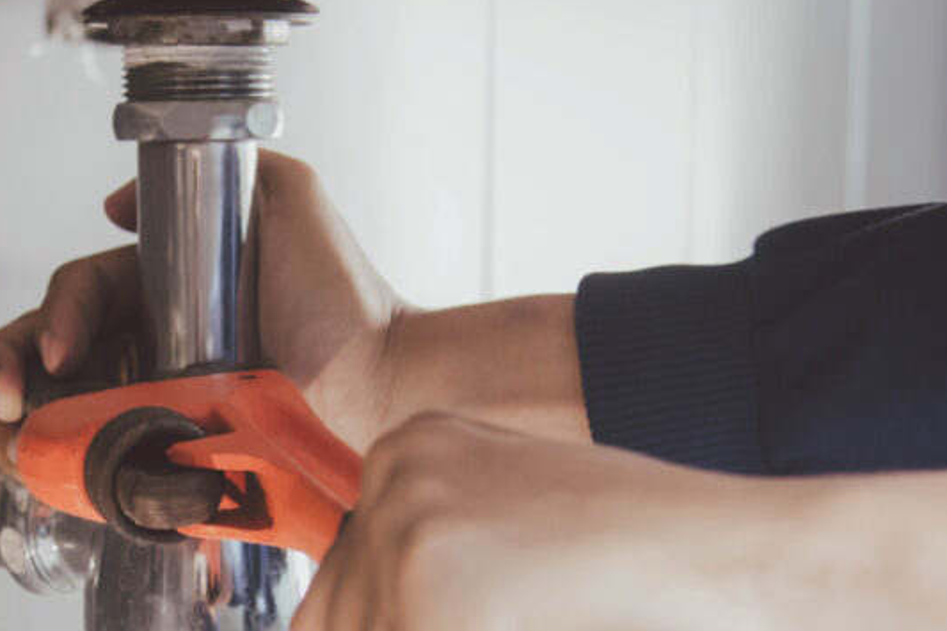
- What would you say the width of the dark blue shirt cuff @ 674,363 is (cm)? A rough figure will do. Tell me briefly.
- 8 centimetres, roughly.
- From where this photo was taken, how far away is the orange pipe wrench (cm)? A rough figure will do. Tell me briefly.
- Approximately 69 centimetres.
